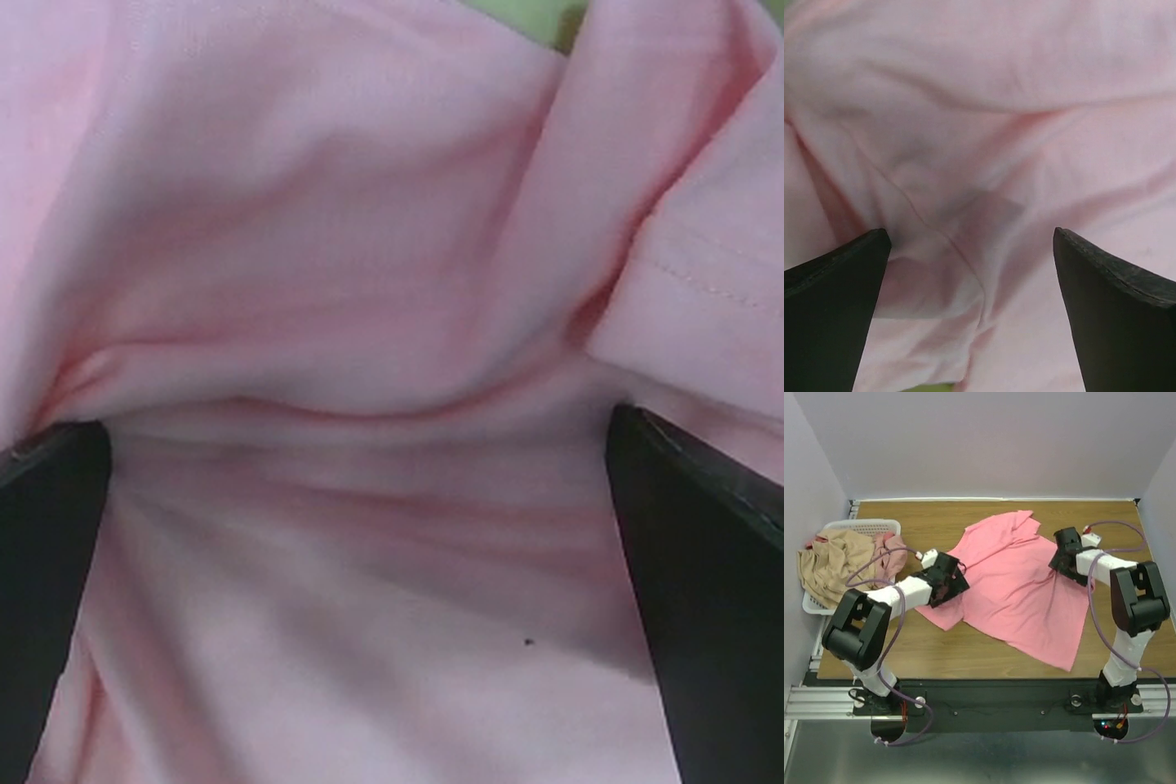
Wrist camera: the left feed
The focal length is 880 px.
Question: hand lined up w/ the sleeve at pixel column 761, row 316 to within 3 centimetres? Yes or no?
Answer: No.

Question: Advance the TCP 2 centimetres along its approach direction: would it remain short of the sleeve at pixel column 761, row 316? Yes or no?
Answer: No.

